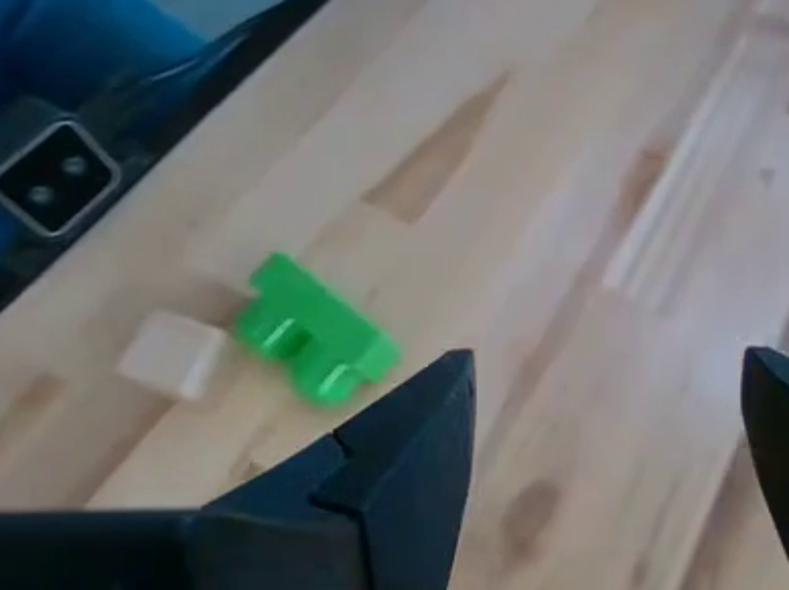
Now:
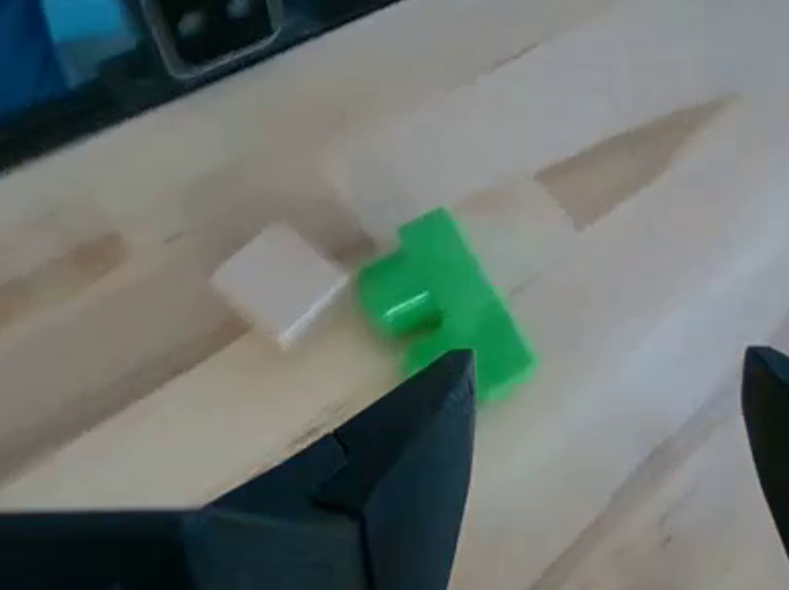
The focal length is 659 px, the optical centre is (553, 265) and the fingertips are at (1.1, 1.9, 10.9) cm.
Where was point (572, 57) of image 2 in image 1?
[367, 96]
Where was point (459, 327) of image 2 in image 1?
[320, 333]
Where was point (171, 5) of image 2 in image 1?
[14, 186]
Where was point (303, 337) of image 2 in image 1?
[208, 387]
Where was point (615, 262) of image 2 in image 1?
[448, 238]
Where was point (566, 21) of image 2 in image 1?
[354, 70]
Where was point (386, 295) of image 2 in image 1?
[259, 332]
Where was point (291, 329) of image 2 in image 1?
[188, 383]
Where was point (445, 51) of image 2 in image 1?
[262, 133]
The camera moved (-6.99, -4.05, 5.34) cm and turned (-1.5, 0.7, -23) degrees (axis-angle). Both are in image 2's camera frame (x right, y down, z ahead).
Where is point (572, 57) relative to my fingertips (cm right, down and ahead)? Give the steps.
Match in image 1: (367, 96)
Lens distortion: small
With the camera's turn undone = (367, 96) rotated by (1.5, -0.7, 23) degrees = (442, 16)
Disparity in x = 442 - 572 = -130 px
Pixels from centre = 442 - 553 = -111 px
Depth = (focal length · move right - pixels from centre · move ahead) / disparity = (659 · (-6.99) - (-111) · 5.34) / (-130) = (-4606.41 - (-592.74)) / (-130) = -4013.67 / (-130) = 30.9 cm
Right of the camera = (x - centre x) · depth / focal length = (572 - 553) · 30.9 / 659 = 0.9 cm
Down from the camera = (y - centre y) · depth / focal length = (57 - 265) · 30.9 / 659 = -9.8 cm
From the fingertips = (right, down, depth) - fingertips = (0.9, -9.8, 30.9) - (1.1, 1.9, 10.9) = (-0.2, -11.7, 20.0) cm
Between the fingers? no
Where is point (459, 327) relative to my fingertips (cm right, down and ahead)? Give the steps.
Match in image 1: (320, 333)
Lens distortion: small
With the camera's turn undone = (320, 333) rotated by (1.5, -0.7, 23) degrees = (307, 218)
Disparity in x = 307 - 459 = -152 px
Pixels from centre = 307 - 553 = -246 px
Depth = (focal length · move right - pixels from centre · move ahead) / disparity = (659 · (-6.99) - (-246) · 5.34) / (-152) = (-4606.41 - (-1313.64)) / (-152) = -3292.77 / (-152) = 21.7 cm
Right of the camera = (x - centre x) · depth / focal length = (459 - 553) · 21.7 / 659 = -3.1 cm
Down from the camera = (y - centre y) · depth / focal length = (327 - 265) · 21.7 / 659 = 2.0 cm
From the fingertips = (right, down, depth) - fingertips = (-3.1, 2.0, 21.7) - (1.1, 1.9, 10.9) = (-4.2, 0.1, 10.8) cm
Between the fingers? no
